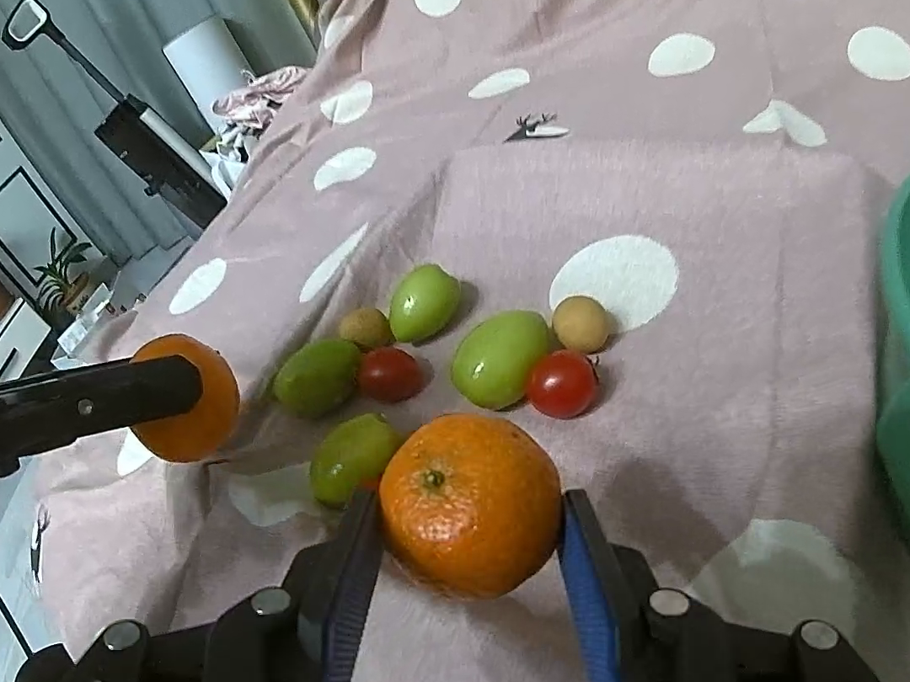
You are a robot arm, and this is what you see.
Planning a pinch grasp on the green fruit located at [493, 361]: how wide is it (metres)?
0.032 meters
How far from the camera would you say the green fruit located at [493, 361] is (metres)?
0.217 meters
how long is the green fruit located at [493, 361]
I need it in metres.
0.046 meters
